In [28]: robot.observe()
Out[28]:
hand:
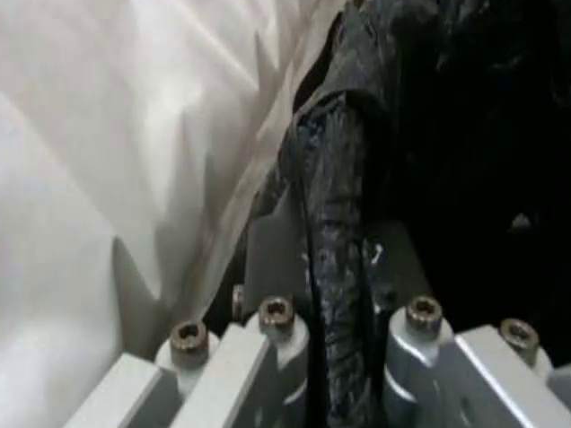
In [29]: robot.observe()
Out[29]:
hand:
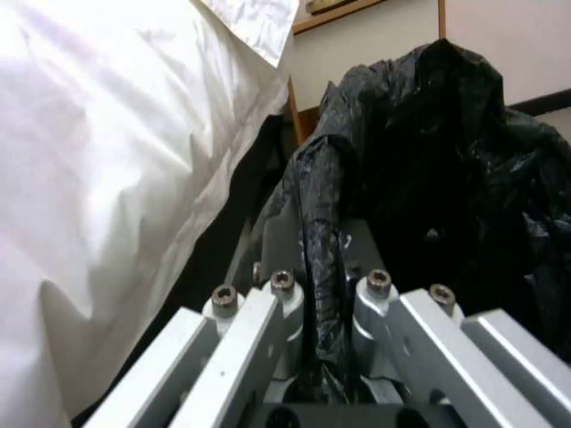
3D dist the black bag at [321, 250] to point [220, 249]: 346 millimeters
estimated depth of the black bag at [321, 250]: 111 millimeters
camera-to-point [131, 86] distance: 248 millimeters
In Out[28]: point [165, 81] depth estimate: 196 millimeters
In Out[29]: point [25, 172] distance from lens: 148 millimeters
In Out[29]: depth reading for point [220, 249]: 437 millimeters
